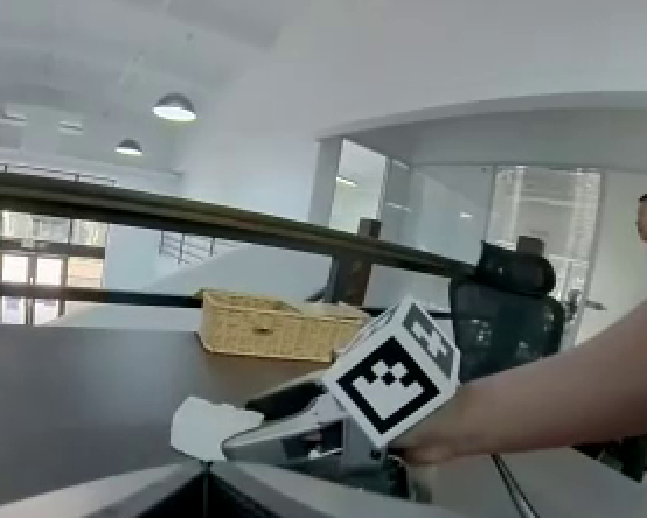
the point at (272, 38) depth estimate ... 436.5 centimetres
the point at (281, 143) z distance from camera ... 446.8 centimetres
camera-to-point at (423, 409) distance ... 23.5 centimetres
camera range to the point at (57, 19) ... 317.3 centimetres
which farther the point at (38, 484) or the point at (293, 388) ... the point at (293, 388)
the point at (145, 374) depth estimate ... 43.5 centimetres
